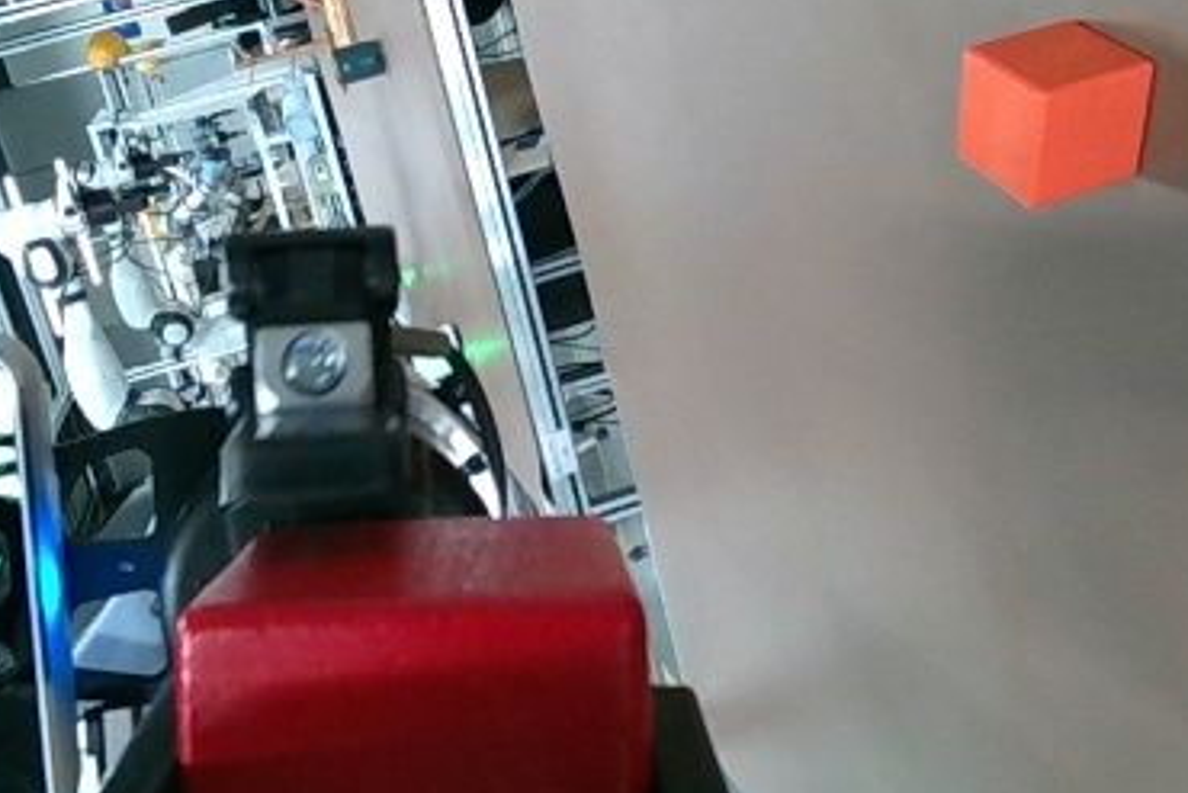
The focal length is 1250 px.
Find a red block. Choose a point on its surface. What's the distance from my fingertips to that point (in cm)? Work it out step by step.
Where the fingertips would meet: at (440, 746), depth ≈ 16.4 cm
Red block: at (409, 698), depth ≈ 12.5 cm
Forward = object depth − fingertip depth = 12.5 − 16.4 = -3.9 cm
Right of the fingertips ≈ -0.1 cm
Down from the fingertips ≈ -1.9 cm
Distance = √(forward² + right² + down²) = √((-3.9)² + (-0.1)² + (-1.9)²) = 4.3 cm
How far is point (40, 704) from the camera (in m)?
0.257
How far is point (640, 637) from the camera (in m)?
0.128
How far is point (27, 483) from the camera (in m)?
0.260
